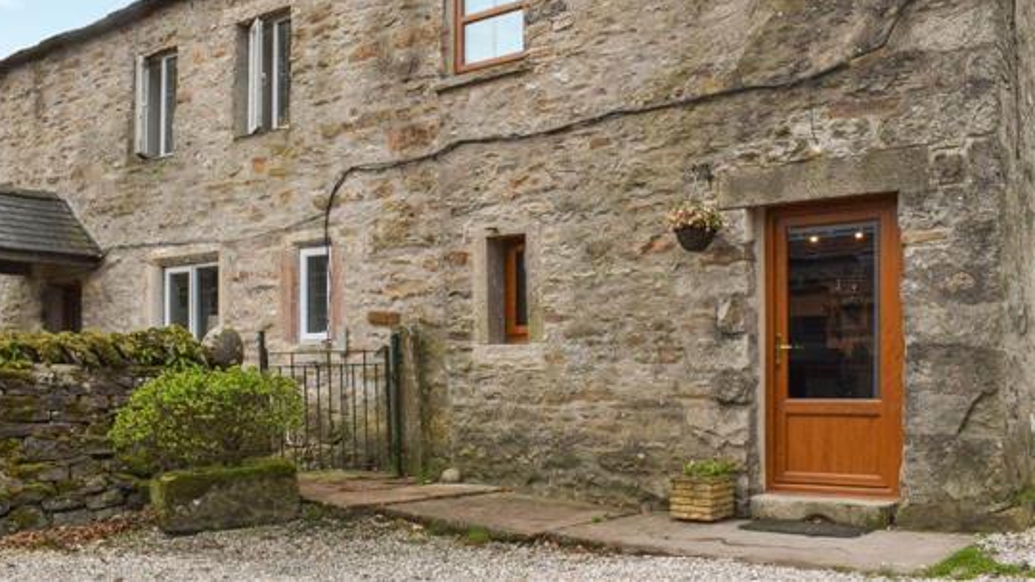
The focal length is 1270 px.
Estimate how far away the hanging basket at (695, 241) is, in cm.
878.1
